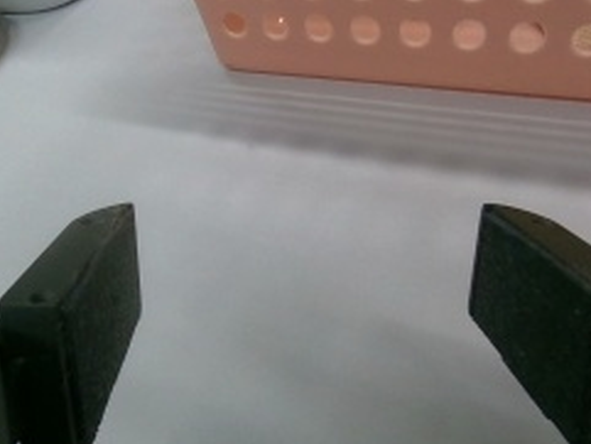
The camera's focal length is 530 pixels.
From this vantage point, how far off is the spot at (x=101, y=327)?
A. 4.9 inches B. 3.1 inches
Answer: B
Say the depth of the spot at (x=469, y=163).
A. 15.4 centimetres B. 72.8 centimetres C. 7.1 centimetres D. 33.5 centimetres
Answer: A
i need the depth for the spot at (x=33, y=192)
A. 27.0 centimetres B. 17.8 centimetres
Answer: B
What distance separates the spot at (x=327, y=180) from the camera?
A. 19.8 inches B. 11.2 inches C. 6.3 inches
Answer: C
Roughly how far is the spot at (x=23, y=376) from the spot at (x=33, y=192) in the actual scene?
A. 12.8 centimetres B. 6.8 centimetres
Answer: A
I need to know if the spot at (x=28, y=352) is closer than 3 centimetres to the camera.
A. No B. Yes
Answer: A
